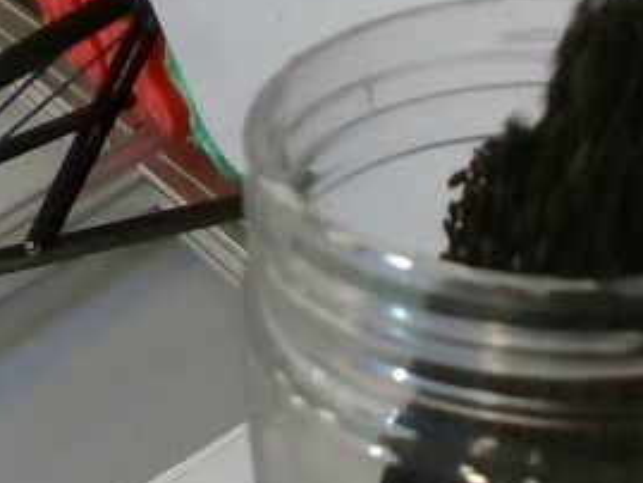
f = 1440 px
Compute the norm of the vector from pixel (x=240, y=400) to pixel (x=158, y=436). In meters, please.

0.061 meters.

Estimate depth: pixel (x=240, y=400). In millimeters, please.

987 millimeters.

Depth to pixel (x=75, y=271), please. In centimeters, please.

115.1 centimeters.

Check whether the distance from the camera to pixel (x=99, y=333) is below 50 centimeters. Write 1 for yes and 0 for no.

0

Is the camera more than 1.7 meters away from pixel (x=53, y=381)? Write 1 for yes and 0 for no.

0

